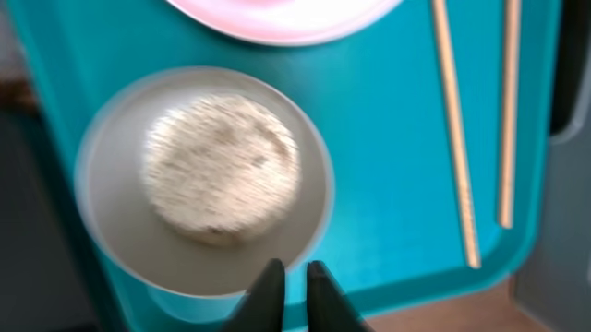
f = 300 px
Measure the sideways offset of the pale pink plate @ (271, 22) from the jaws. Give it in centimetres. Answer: 1.3 cm left.
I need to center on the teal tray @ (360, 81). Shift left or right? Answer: Right, I think.
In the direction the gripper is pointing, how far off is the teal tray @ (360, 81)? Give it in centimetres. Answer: Looks like 12.5 cm.
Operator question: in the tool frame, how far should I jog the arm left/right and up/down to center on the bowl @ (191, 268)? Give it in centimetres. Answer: Move the gripper 6.0 cm left and 5.7 cm down.
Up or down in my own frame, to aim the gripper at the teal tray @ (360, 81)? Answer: You'd move up.
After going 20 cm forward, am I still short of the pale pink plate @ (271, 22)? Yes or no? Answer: No
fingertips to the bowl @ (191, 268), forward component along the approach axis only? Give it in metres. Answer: 0.059 m forward.
